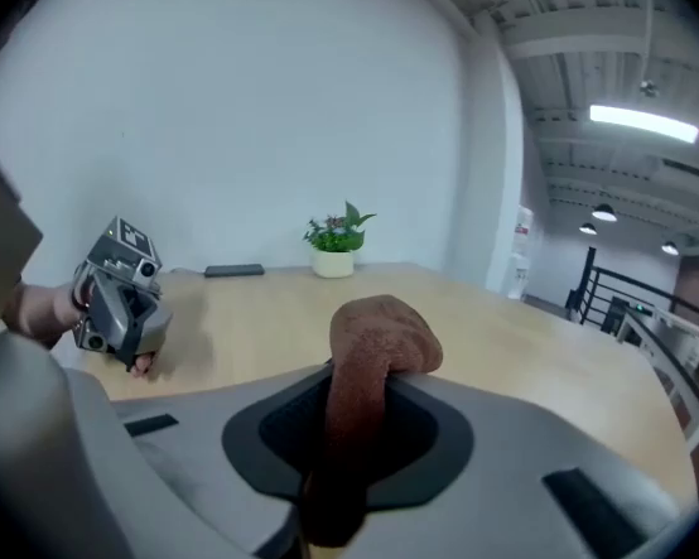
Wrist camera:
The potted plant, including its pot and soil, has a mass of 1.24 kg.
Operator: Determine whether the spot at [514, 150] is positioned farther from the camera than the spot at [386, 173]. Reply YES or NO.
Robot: YES.
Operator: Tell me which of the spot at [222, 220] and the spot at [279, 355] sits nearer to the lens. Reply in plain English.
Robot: In this photo, of the spot at [222, 220] and the spot at [279, 355], the one closer to the camera is the spot at [279, 355].
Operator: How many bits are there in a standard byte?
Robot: Eight bits
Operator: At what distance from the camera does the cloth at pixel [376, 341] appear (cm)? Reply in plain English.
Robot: The cloth at pixel [376, 341] lies at roughly 9.4 centimetres from the camera.
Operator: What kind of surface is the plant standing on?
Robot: It is standing on a light wood-coloured tabletop.
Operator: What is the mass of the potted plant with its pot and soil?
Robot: Its mass is 1.24 kg.
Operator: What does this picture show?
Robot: A gripper holds a soft brown item over a table, with a potted plant, a dark flat object and a hand in another gripper device beyond it.
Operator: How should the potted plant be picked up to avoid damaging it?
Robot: By the pot, keeping it upright
